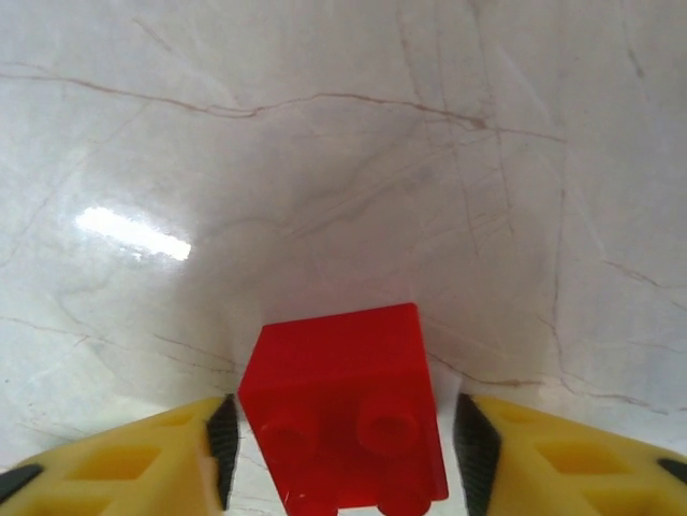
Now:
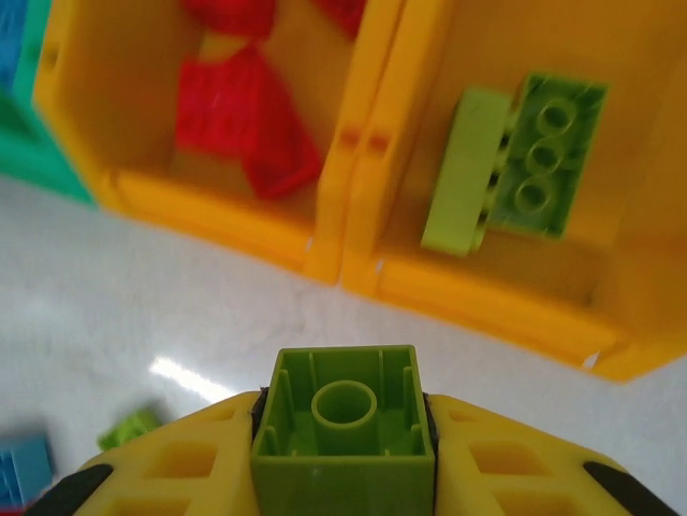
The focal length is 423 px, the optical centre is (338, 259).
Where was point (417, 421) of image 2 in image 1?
on the gripper
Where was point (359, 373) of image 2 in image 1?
moved
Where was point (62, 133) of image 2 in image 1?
out of view
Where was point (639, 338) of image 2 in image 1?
out of view
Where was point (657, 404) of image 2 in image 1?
out of view
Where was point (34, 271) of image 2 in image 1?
out of view
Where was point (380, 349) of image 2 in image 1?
moved
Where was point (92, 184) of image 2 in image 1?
out of view
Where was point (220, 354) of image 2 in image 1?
[209, 218]
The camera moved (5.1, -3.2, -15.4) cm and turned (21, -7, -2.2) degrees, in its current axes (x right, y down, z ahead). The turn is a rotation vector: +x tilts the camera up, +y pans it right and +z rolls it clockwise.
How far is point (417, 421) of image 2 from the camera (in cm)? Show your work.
In image 1: it moves with the camera, so can't triangulate
Estimated depth ≈ 7.5 cm
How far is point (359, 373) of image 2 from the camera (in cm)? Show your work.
In image 1: it moved, so can't triangulate
Estimated depth ≈ 9.3 cm
